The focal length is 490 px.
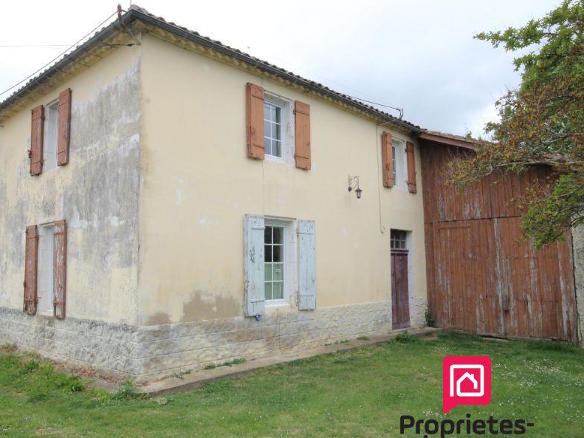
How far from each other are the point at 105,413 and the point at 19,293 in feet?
17.6

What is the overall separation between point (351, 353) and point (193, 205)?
4.13 m

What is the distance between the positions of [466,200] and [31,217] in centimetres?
963

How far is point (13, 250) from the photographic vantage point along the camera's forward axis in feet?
32.7

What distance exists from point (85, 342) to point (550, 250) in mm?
9281

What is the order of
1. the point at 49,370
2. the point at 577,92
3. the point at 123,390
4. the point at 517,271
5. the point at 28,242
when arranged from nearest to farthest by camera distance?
the point at 577,92, the point at 123,390, the point at 49,370, the point at 28,242, the point at 517,271

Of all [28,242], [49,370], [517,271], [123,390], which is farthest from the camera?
[517,271]

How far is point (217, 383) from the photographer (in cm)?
673

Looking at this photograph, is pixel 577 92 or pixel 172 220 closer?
pixel 577 92

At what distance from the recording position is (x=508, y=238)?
36.4ft

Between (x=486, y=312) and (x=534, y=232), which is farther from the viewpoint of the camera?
(x=486, y=312)

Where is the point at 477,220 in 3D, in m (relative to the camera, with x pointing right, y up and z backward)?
(4.34, -0.05, -11.61)

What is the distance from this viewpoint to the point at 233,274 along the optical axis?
7918mm

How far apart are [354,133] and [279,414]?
7052 mm

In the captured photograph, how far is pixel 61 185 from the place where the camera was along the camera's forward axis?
859 cm

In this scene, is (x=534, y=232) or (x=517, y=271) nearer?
(x=534, y=232)

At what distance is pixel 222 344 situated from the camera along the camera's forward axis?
764 cm

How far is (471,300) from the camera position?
11.7 metres

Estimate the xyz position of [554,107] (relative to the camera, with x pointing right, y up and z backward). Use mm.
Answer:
(2553, 1084, -4865)

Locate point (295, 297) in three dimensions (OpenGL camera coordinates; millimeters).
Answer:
(65, -1467, -9085)

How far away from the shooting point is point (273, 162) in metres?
8.93

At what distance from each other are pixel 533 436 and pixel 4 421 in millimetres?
5558

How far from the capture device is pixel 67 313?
808 cm
